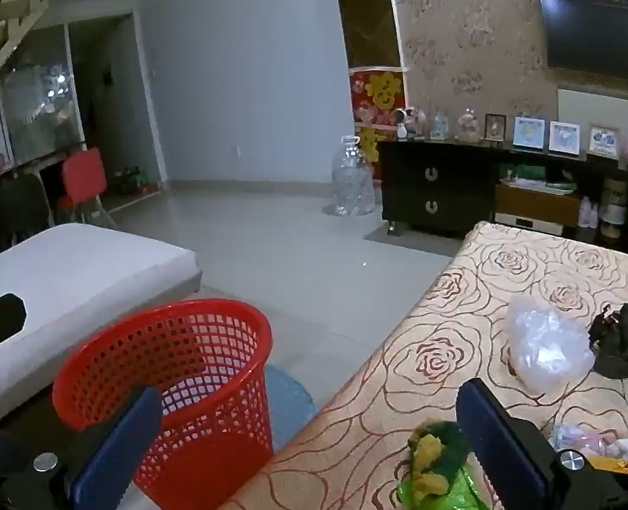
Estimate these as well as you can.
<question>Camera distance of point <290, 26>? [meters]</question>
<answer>1.992 m</answer>
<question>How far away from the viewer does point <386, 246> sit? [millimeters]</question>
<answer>1550 mm</answer>
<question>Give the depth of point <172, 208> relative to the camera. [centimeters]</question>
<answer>278.1 cm</answer>
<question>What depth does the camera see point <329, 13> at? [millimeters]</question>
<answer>1793 mm</answer>
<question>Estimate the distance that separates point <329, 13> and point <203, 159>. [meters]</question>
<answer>1.758 m</answer>
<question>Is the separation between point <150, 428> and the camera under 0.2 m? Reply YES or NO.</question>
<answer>YES</answer>
